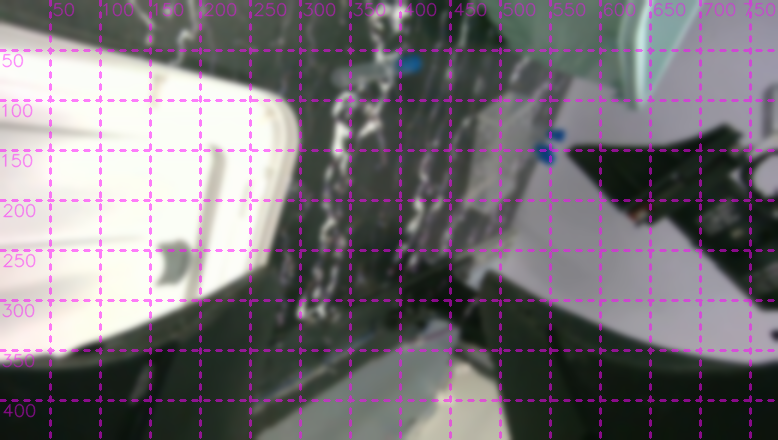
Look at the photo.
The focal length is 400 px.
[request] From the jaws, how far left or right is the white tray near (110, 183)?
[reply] 4.9 inches to the left
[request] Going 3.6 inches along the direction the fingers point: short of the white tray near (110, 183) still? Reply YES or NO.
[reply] NO
